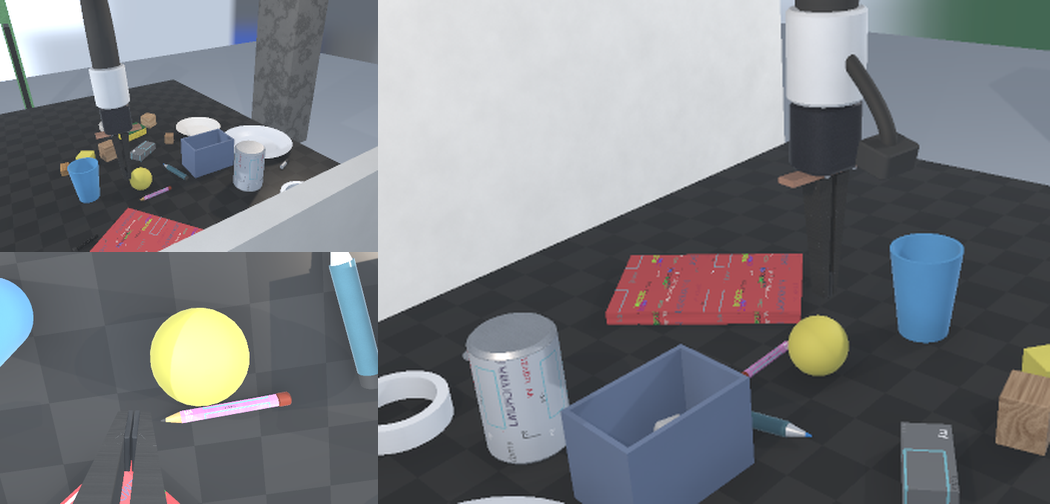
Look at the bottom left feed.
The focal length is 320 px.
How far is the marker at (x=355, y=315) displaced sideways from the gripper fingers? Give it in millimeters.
right: 134
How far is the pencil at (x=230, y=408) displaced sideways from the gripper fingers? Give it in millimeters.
right: 61
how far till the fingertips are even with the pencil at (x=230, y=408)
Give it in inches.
2.1
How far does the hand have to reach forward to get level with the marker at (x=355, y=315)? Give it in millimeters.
51
